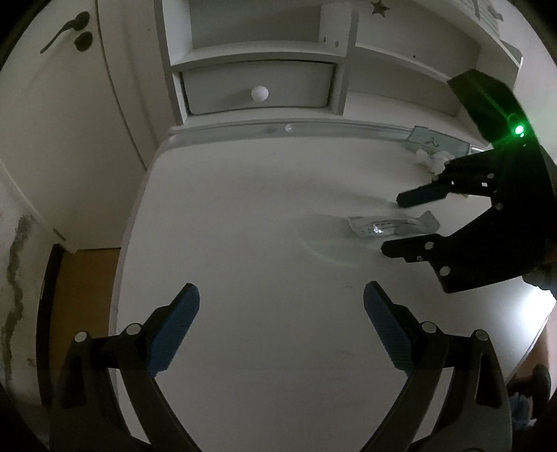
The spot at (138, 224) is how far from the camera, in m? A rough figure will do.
About 0.19 m from the camera.
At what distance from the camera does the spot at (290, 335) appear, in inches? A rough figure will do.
Around 5 in.
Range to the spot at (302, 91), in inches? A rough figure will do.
Around 11 in.
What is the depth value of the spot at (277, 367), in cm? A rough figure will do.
Depth: 12 cm.
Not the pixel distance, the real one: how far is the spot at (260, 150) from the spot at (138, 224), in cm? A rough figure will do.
It comes to 17 cm.
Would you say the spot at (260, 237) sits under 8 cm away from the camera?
No
